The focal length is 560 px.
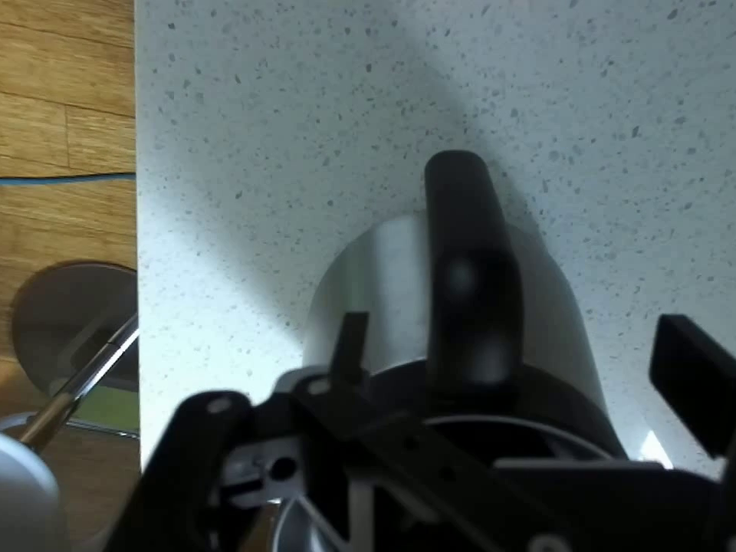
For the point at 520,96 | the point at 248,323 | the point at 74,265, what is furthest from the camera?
the point at 74,265

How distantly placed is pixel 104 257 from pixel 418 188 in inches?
49.09

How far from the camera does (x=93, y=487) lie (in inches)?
67.18

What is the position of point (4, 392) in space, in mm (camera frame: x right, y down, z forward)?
(-967, 313, 1570)

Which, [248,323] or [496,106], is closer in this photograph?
[496,106]

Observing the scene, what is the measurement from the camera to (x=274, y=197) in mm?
319

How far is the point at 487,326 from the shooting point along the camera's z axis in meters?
0.16

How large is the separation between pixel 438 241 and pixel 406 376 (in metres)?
0.05

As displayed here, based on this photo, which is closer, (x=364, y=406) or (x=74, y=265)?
(x=364, y=406)

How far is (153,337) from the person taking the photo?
0.36 metres

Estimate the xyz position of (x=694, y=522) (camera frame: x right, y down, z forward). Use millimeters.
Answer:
(48, 37, 80)

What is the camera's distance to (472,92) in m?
0.29

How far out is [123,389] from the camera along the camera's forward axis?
1.53 meters

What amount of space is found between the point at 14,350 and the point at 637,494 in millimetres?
1702

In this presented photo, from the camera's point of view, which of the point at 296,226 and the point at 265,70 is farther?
the point at 296,226

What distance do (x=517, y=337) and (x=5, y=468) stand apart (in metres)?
0.99

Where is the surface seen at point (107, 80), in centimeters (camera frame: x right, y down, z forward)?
(-52.9, -39.9, 119.0)

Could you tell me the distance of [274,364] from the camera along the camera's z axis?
0.36 m

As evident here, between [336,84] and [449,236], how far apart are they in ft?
0.49

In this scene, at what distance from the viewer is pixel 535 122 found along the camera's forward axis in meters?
0.29

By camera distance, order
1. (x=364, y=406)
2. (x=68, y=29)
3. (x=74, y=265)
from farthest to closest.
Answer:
(x=74, y=265)
(x=68, y=29)
(x=364, y=406)

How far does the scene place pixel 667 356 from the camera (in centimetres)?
15.0

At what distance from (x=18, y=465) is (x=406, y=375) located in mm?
932
